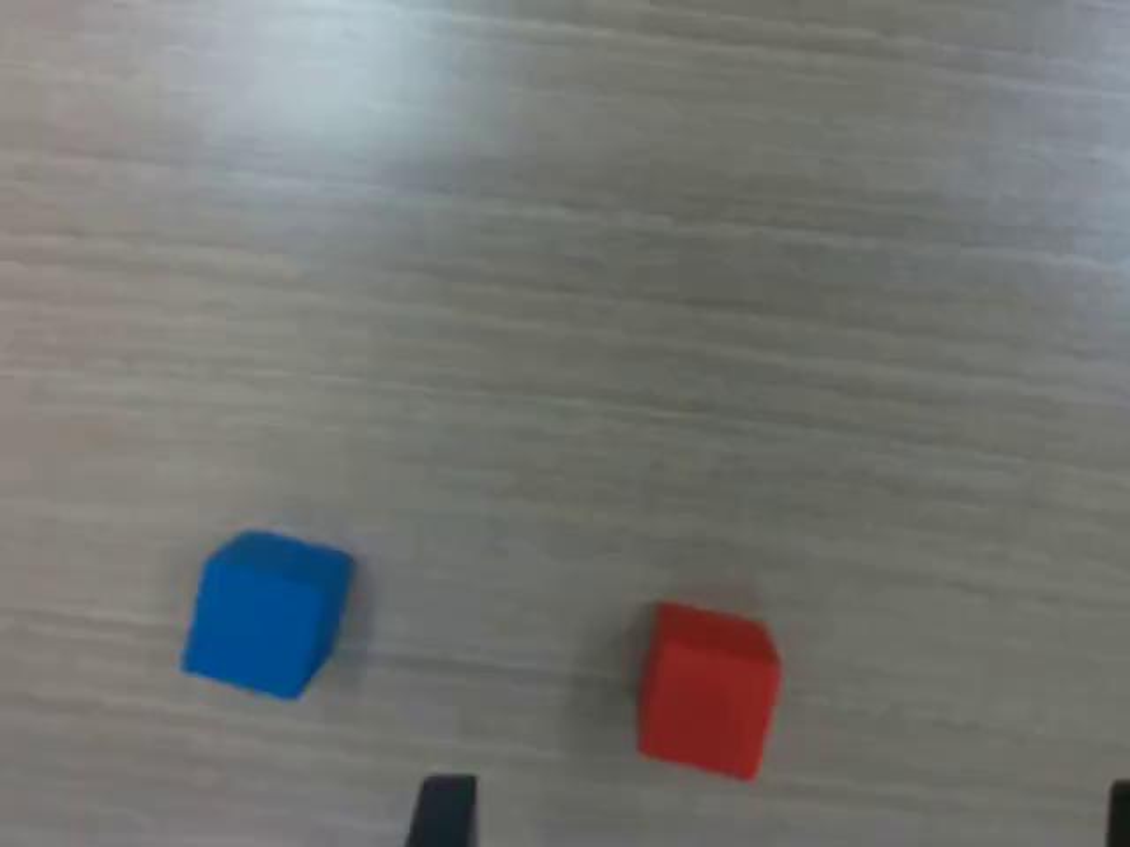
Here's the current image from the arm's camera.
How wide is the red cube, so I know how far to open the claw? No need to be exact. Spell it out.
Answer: Three centimetres.
